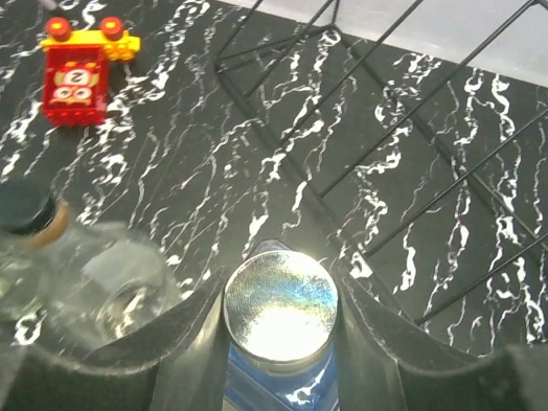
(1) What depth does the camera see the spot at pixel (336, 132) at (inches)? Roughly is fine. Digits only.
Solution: 21
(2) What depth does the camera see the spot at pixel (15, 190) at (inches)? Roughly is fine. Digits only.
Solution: 8
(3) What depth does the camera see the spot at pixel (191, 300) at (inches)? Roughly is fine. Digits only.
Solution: 4
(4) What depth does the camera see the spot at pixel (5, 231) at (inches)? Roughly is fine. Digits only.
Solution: 7
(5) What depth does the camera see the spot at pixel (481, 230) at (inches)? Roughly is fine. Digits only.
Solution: 19
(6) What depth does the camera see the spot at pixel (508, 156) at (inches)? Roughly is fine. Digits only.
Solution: 21
